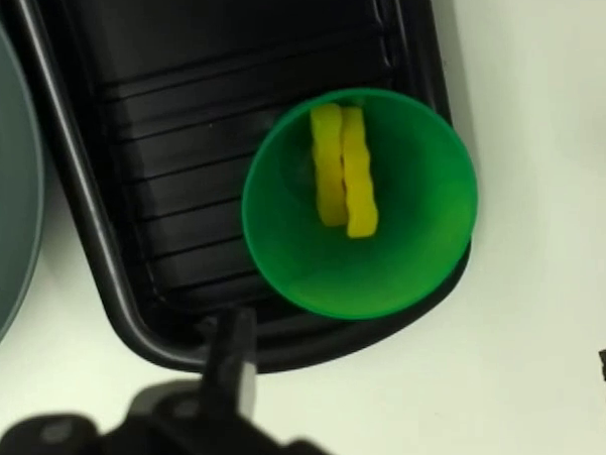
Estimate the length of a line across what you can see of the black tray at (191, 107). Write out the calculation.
True span ≈ 15.4 cm
Opposite edges: (46, 133), (439, 65)
Span in pixels = √((439 - 46)² + (133 - 65)²) = 399 px
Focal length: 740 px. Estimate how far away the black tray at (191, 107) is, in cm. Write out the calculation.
Distance = focal length × true span / span in pixels = 740 × 15.4 / 399 = 28.6 cm
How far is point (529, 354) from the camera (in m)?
0.356
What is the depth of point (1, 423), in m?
0.347
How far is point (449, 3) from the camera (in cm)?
30.9
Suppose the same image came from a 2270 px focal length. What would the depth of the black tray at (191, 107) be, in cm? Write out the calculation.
Distance = focal length × true span / span in pixels = 2270 × 15.4 / 399 = 87.6 cm
